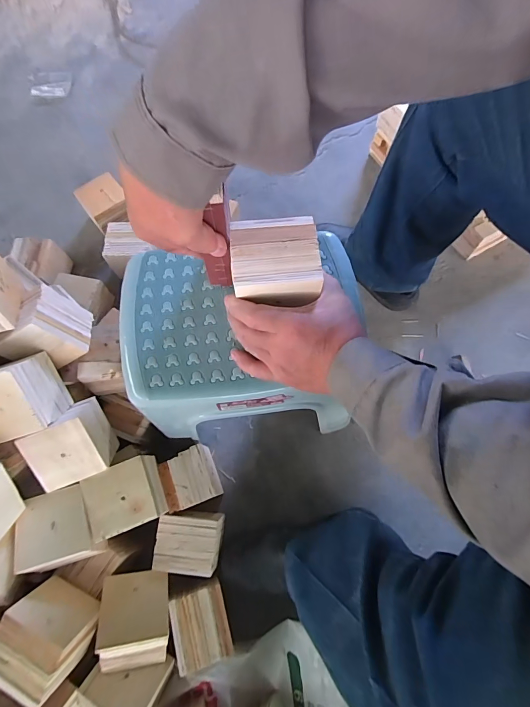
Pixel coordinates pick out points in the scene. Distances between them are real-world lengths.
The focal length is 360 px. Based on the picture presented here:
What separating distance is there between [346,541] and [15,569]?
1.495 feet

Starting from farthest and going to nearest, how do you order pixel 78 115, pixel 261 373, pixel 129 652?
pixel 78 115
pixel 129 652
pixel 261 373

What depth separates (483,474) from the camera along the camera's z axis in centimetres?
23.8

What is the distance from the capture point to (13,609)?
476 millimetres

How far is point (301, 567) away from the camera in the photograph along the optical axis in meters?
0.48

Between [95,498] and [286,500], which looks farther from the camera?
[286,500]

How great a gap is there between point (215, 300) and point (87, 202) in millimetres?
525

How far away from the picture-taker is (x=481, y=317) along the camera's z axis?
76.7 centimetres

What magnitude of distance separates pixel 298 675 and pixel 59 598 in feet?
1.27

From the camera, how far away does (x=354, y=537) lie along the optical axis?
1.571 ft

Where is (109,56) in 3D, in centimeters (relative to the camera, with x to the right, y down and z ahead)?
(-46.9, -89.7, 108.2)

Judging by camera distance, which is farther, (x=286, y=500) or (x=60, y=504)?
(x=286, y=500)

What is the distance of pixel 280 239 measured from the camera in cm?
37.2

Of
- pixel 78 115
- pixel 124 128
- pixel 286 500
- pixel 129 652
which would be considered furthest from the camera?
pixel 78 115

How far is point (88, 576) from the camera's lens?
1.827 feet

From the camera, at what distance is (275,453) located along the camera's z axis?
70.4 cm

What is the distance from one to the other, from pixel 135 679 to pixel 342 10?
0.79 metres

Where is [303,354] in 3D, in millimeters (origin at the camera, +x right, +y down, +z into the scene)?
(39, 1, 361)

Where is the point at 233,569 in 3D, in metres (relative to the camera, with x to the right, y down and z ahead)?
(-0.051, 0.350, 0.579)

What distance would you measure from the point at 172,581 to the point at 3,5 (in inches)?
69.10

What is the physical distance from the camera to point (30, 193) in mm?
875

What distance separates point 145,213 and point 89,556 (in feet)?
1.77
